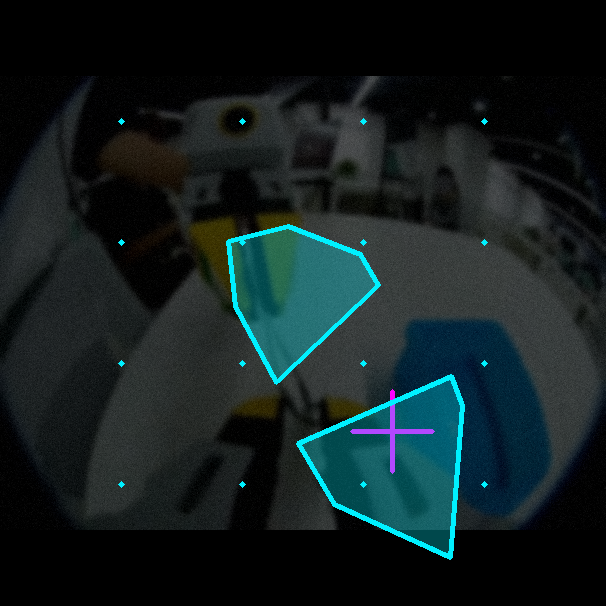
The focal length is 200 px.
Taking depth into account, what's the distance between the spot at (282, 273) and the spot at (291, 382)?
The distance of the spot at (282, 273) from the spot at (291, 382) is about 11 cm.

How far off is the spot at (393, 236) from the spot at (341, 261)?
Measured in 3D, the distance from the spot at (341, 261) to the spot at (393, 236) is 22 cm.

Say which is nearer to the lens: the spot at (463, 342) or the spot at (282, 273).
Of the spot at (463, 342) and the spot at (282, 273), nearest the camera position is the spot at (282, 273).

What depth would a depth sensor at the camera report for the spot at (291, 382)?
The distance between the camera and the spot at (291, 382) comes out to 15 cm.

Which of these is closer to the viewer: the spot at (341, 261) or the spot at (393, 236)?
The nearer to the camera, of the spot at (341, 261) and the spot at (393, 236), is the spot at (341, 261).

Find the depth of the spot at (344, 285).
From where the picture was taken, the spot at (344, 285) is about 26 cm away.

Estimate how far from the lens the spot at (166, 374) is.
The distance between the camera and the spot at (166, 374) comes out to 15 cm.

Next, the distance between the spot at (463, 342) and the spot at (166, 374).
The spot at (463, 342) and the spot at (166, 374) are 28 cm apart.

